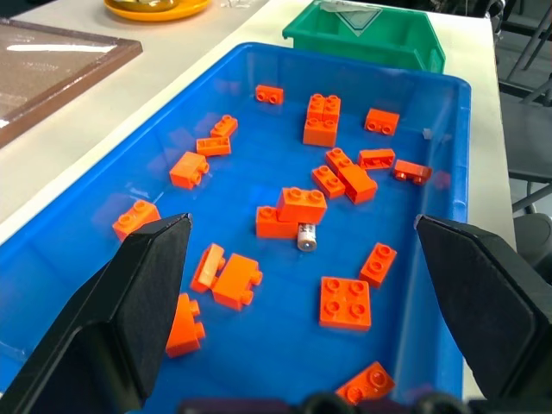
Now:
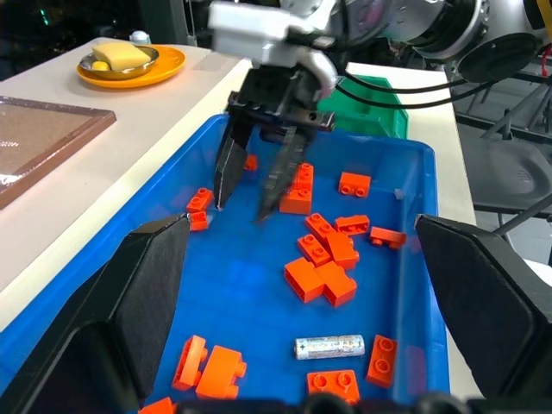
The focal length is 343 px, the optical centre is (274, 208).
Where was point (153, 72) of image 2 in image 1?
[180, 6]
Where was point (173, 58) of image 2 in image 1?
out of view
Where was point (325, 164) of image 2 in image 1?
[353, 97]
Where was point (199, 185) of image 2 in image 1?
[224, 112]
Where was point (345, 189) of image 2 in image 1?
[371, 125]
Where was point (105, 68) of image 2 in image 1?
[132, 0]
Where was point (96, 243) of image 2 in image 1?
[121, 149]
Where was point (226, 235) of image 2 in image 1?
[248, 160]
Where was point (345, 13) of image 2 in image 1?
out of view
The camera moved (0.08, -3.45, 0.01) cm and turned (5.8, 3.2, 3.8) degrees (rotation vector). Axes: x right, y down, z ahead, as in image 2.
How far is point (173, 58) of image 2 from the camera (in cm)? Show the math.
In image 1: out of view, so can't triangulate
Depth by eye ≈ 65.7 cm
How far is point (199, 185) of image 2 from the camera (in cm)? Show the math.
In image 1: (224, 112)
Lens distortion: small
With the camera's turn undone = (224, 112) rotated by (-5.8, -3.2, -3.8) degrees = (201, 152)
Disparity in y = 152 - 185 = -33 px
Pixels from centre = 152 - 208 = -56 px
Depth = (focal length × move down - pixels from centre × move ahead) / disparity = (343 × (-3.45) - (-56) × 0.01) / (-33) = (-1183.35 - (-0.56)) / (-33) = -1182.79 / (-33) = 35.8 cm
